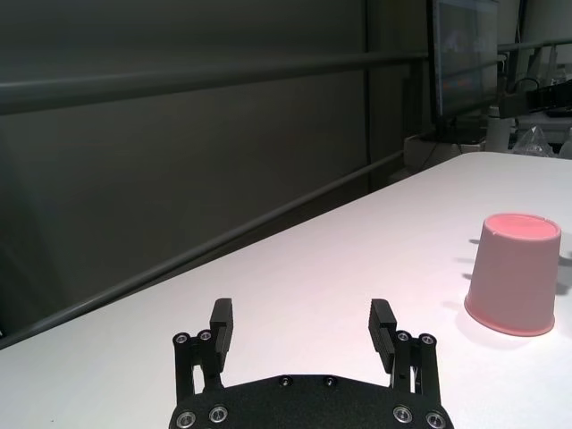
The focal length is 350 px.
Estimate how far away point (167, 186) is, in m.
0.884
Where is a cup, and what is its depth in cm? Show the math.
Pixel: (511, 294)
Edges: (507, 334), (517, 213)
Apparent span = sqrt((517 - 507)**2 + (334 - 213)**2) = 121 px
True span ~ 9.9 cm
Depth = focal length * true span / apparent span = 350 * 9.9 / 121 = 28.6 cm
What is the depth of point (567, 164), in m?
0.663
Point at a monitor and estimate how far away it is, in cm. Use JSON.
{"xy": [461, 26], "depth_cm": 109.3}
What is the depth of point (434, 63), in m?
0.971
